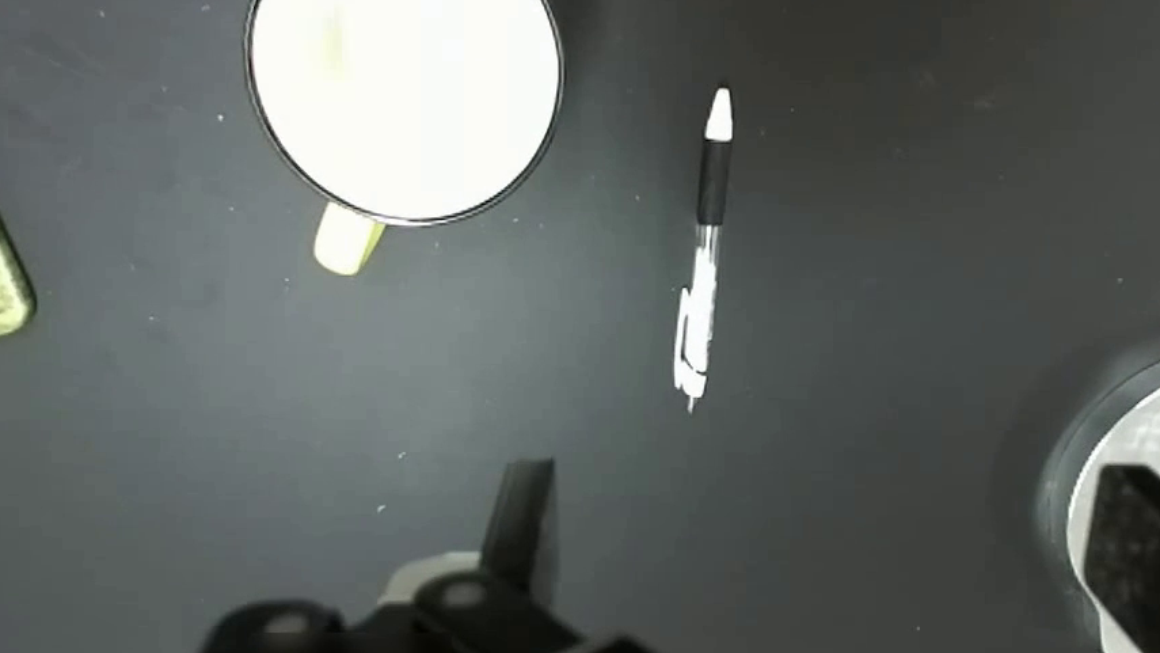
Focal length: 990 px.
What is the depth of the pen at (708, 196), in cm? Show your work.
Physical span: about 13.4 cm
Edge pixels: (687, 395), (720, 87)
Span in pixels = sqrt((720 - 687)^2 + (395 - 87)^2) = 310 px
Depth = focal length * physical span / span in pixels = 990 * 13.4 / 310 = 42.8 cm
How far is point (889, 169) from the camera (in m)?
0.42
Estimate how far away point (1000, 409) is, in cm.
46.9
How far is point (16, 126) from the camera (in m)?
0.39
